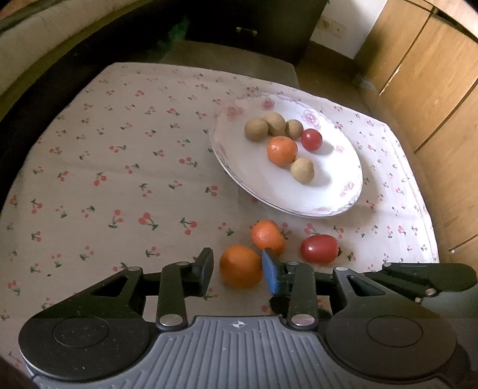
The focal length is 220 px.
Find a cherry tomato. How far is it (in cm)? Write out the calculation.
Location: (311, 139)
Edge pixels: (303, 131), (319, 148)
Size in the image = sqrt((319 - 303)^2 + (148 - 131)^2) = 23 px
Physical size: about 2.8 cm
Depth = focal length * physical size / size in the image = 220 * 2.8 / 23 = 26.8 cm
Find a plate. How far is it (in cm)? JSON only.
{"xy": [328, 194], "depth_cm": 23.6}
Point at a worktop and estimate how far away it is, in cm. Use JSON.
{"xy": [119, 179], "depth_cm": 19.4}
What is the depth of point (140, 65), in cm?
30.6
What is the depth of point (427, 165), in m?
0.612
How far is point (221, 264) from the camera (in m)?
0.165
